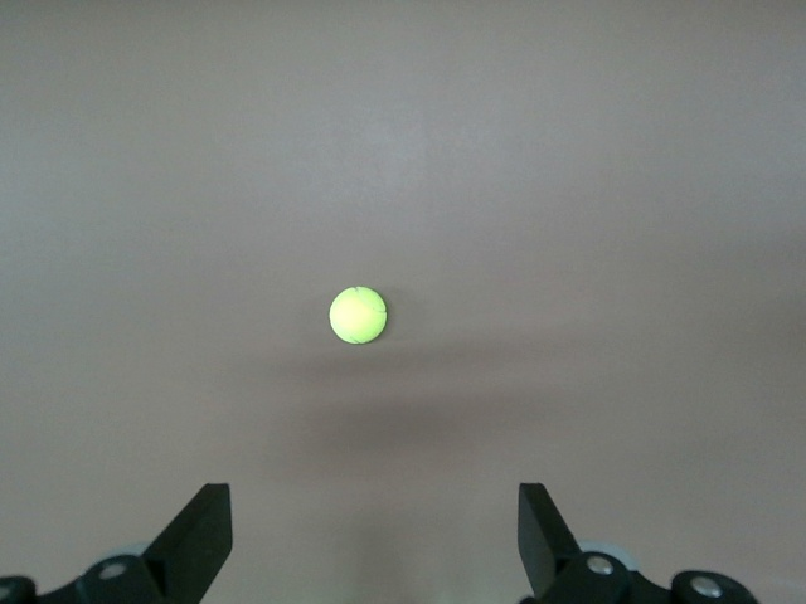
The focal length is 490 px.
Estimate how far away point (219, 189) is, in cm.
57.8
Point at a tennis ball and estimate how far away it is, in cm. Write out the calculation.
Position in the image: (357, 308)
Edge pixels: (330, 315), (385, 315)
Apparent span = 385 − 330 = 55 px
True span ≈ 6.3 cm
Depth = focal length × true span ÷ apparent span = 490 × 6.3 ÷ 55 = 56.1 cm
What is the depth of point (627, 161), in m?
0.566
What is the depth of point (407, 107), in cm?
56.1
